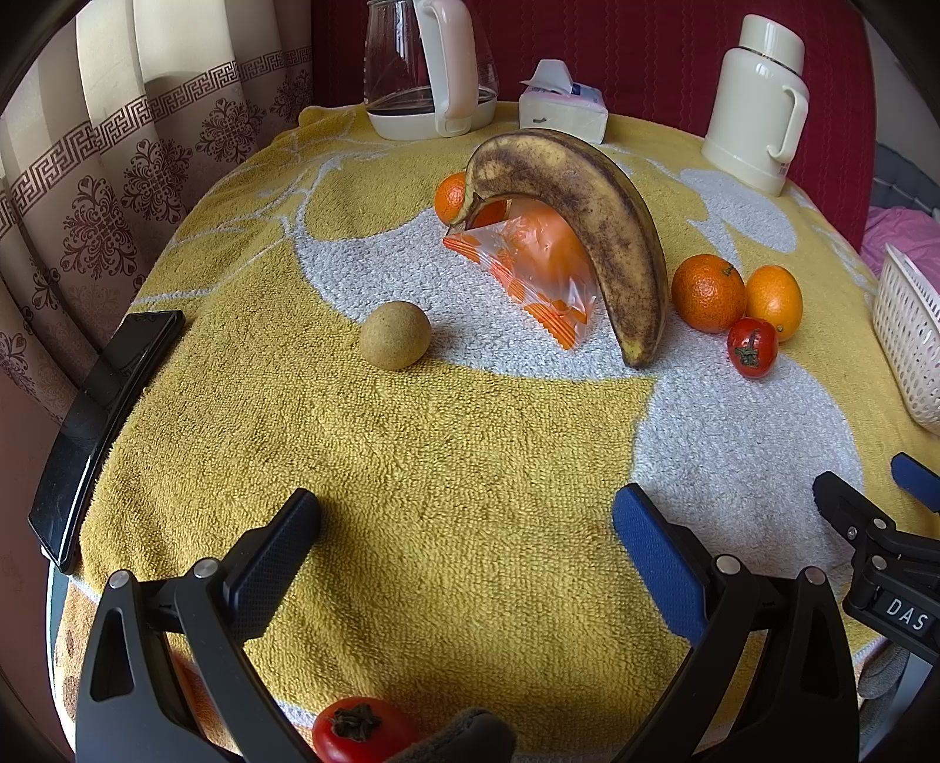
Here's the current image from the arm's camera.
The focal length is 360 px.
### Which of the small red tomato at <751, 347> or the tissue pack would come nearer the other if slid leftward in the camera's view?
The small red tomato.

### Which direction, left or right from the camera's perspective, does the tangerine at <708, 291> travel if someone pushes it directly away from the orange snack packet at <529, 264>?
Right.

### With x increasing rightward in the image, would sorting the list [the small red tomato at <751, 347>, the orange snack packet at <529, 264>] by ascending x leave it unchanged?
No.

### Someone says the tangerine at <708, 291> is farther from the camera than the tissue pack. Are they right?
No.

### Moving a pointer rightward across the image, is the tissue pack reached after the tangerine at <708, 291>?
No.

